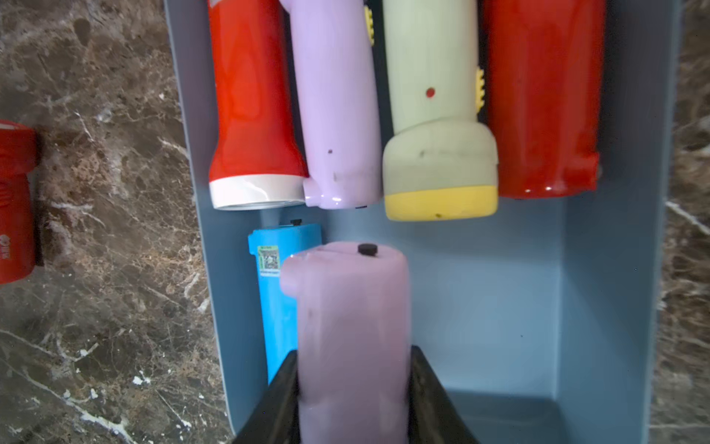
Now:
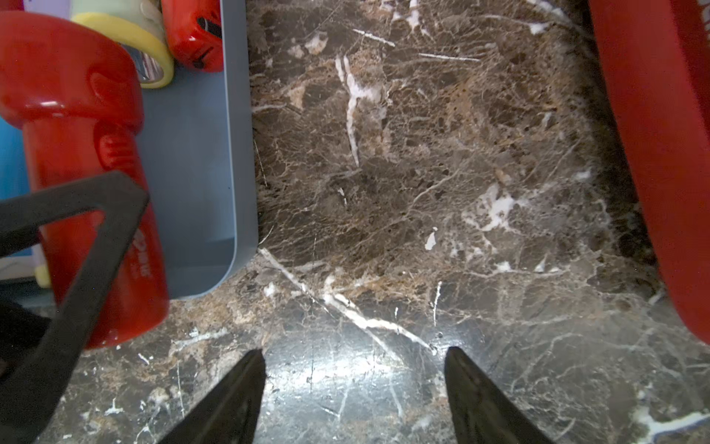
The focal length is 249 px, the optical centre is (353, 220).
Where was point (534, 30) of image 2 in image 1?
out of view
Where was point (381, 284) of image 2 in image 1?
out of view
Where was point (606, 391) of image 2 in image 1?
out of view
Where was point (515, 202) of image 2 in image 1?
out of view
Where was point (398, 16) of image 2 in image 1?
out of view
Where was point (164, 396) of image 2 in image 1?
out of view
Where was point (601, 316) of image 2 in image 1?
out of view
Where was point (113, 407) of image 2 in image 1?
out of view
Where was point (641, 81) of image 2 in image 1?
out of view
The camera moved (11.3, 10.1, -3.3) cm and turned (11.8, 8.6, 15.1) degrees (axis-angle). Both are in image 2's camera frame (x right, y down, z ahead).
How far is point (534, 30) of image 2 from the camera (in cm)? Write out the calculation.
In image 1: out of view, so can't triangulate
Estimated depth ≈ 16.1 cm
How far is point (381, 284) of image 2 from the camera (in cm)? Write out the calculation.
In image 1: out of view, so can't triangulate
Estimated depth ≈ 16.6 cm
